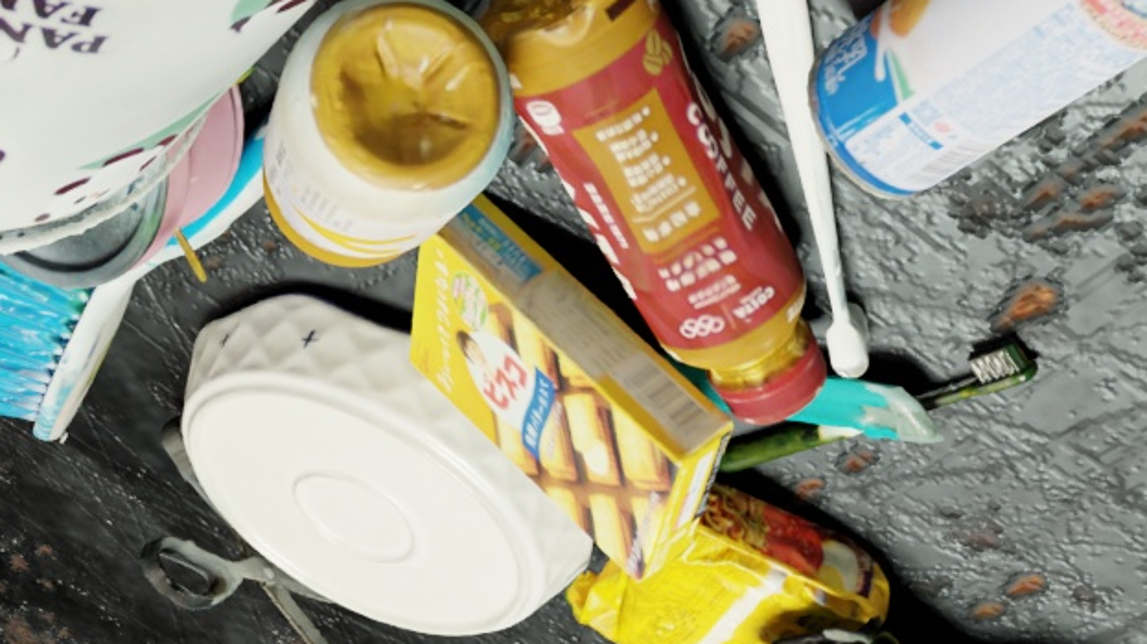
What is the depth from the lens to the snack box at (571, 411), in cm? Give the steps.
Edge pixels: (418, 252), (701, 509)
True size across the line of sight: about 14.6 cm
Size in the image = sqrt((701 - 418)^2 + (509 - 252)^2) = 382 px
Focal length: about 1690 px
Distance = focal length * true size / size in the image = 1690 * 14.6 / 382 = 64.6 cm
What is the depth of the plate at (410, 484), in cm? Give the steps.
Edge pixels: (219, 318), (501, 629)
True size across the line of sight: about 19.3 cm
Size in the image = sqrt((501 - 219)^2 + (629 - 318)^2) = 420 px
Distance = focal length * true size / size in the image = 1690 * 19.3 / 420 = 77.7 cm
